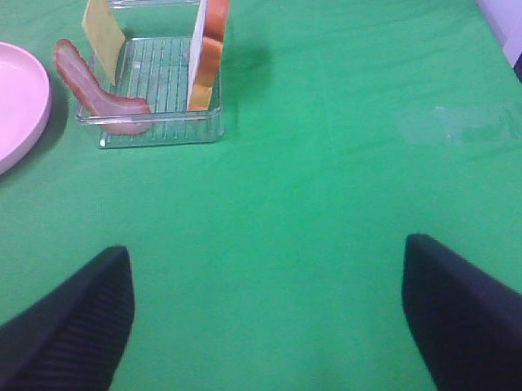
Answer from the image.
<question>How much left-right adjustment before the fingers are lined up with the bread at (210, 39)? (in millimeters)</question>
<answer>The lateral shift required before the jaws line up with the bread at (210, 39) is 38 mm to the left.</answer>
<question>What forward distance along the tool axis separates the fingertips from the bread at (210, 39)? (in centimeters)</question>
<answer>The along-axis distance from the fingertips to the bread at (210, 39) works out to 32 cm.</answer>
